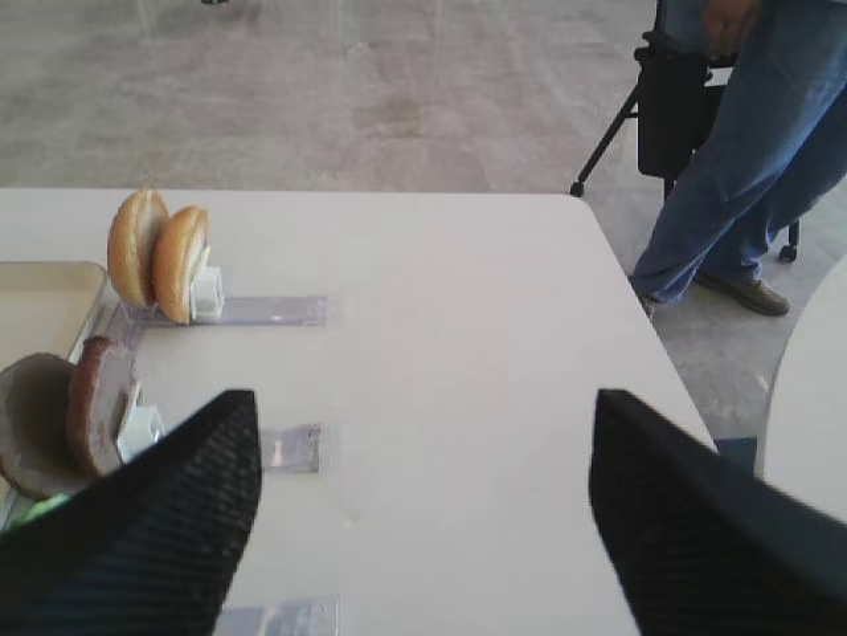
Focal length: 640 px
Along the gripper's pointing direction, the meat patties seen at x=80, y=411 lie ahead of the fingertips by 20.8 cm.
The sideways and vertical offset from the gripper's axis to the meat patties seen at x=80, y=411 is 19.0 cm left and 12.3 cm down.
